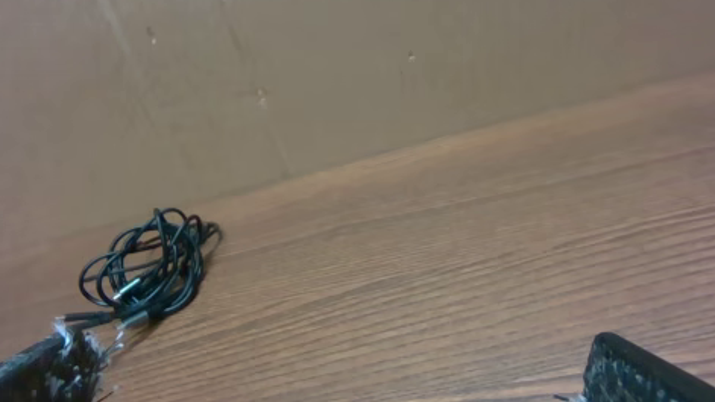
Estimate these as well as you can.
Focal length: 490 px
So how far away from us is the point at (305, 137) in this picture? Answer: 63.1 cm
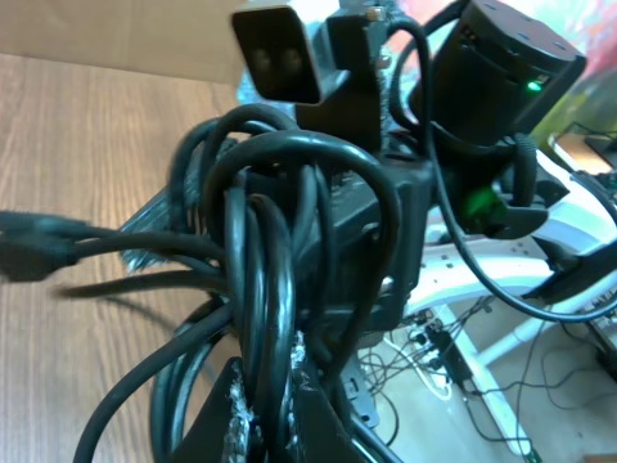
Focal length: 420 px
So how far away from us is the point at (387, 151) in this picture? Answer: 19.0 cm
